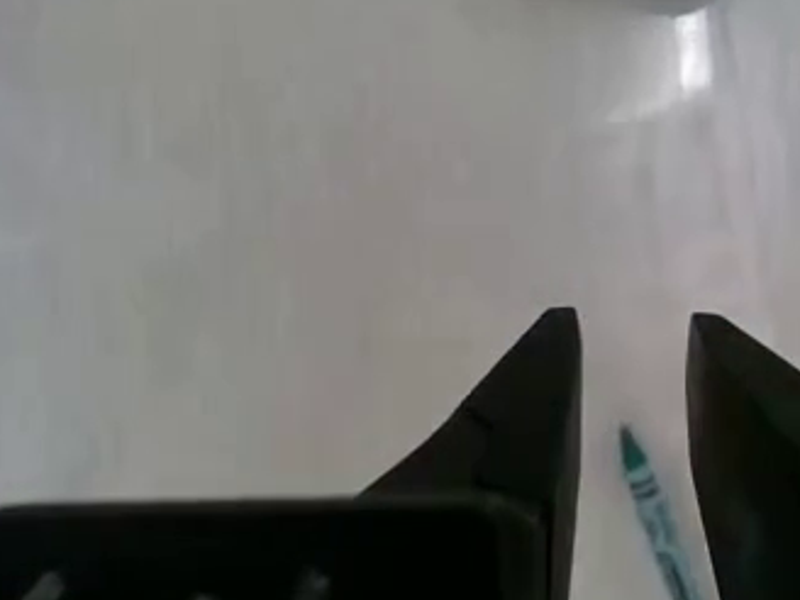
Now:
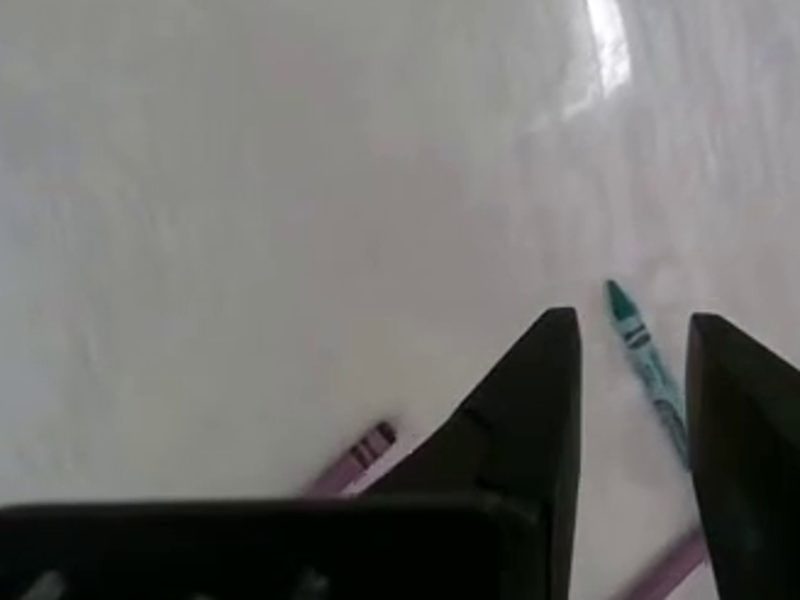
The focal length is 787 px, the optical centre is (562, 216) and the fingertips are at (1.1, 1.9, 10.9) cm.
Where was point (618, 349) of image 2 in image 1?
[627, 500]
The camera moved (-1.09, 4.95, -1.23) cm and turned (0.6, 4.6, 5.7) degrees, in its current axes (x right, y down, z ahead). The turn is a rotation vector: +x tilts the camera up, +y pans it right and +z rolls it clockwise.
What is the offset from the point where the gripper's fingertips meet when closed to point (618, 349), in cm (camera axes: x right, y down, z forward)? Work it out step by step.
In image 1: (627, 500)
Lens distortion: small
Without the rotation = (627, 500) rotated by (-0.6, -4.6, -5.7) degrees = (592, 503)
Shift in y = 503 − 349 = 154 px
Pixels from centre = 503 − 216 = 287 px
Depth = (focal length × move down − pixels from centre × move ahead) ÷ shift = (787 × 4.95 − 287 × (-1.23)) ÷ 154 = (3895.65 − (-353.01)) ÷ 154 = 4248.66 ÷ 154 = 27.6 cm
Right of the camera = (x − centre x) × depth ÷ focal length = (618 − 562) × 27.6 ÷ 787 = 2.0 cm
Down from the camera = (y − centre y) × depth ÷ focal length = (349 − 216) × 27.6 ÷ 787 = 4.7 cm
From the fingertips = (right, down, depth) − fingertips = (2.0, 4.7, 27.6) − (1.1, 1.9, 10.9) = (0.9, 2.8, 16.7) cm
Between the fingers? no
